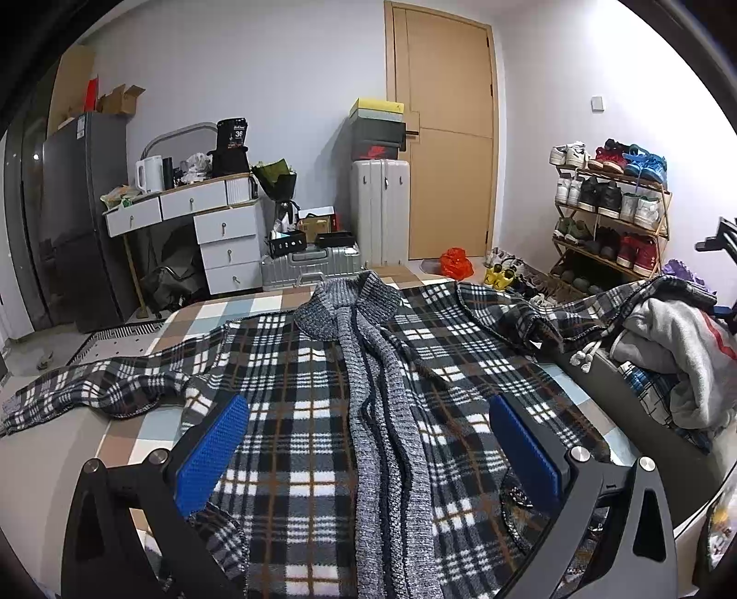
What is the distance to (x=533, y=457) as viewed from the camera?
2.67 inches

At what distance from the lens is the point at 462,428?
26.0cm

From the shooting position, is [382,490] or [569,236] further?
[569,236]

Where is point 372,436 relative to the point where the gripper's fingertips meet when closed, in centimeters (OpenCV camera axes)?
(0.6, 7.8, 12.0)

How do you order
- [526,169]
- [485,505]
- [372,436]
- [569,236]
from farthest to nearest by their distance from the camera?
[526,169] → [569,236] → [372,436] → [485,505]

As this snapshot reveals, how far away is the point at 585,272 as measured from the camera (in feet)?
3.68

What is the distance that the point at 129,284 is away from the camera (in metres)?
1.31

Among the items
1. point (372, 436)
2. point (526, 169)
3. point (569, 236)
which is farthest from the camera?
point (526, 169)

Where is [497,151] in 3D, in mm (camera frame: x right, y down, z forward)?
(967, -1218, 1670)

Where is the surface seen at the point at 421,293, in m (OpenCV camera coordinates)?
(0.101, -0.042, 0.511)

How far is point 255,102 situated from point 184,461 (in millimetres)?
1936

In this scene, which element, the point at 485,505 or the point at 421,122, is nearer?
the point at 485,505

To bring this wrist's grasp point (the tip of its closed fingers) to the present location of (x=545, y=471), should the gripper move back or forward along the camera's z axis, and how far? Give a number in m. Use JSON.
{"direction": "back", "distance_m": 0.070}

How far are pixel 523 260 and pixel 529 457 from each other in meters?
2.05

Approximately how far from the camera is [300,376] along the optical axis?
1.131 ft

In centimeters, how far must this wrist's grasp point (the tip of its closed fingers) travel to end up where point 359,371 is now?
21.9

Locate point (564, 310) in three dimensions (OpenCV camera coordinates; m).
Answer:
(0.323, -0.009, 0.382)

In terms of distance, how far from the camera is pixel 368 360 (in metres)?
0.38

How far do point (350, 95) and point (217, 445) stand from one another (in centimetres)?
194.6

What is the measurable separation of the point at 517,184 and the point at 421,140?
2.467ft

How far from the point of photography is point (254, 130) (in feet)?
4.52

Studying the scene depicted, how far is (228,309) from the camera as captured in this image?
1.741 feet

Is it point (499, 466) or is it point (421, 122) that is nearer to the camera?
point (499, 466)

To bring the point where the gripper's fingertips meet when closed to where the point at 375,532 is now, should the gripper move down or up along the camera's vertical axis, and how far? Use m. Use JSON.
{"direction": "down", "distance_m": 0.129}

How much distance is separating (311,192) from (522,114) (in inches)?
62.42

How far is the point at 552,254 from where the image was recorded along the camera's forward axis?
1476 mm

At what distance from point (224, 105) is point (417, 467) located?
1.99 metres
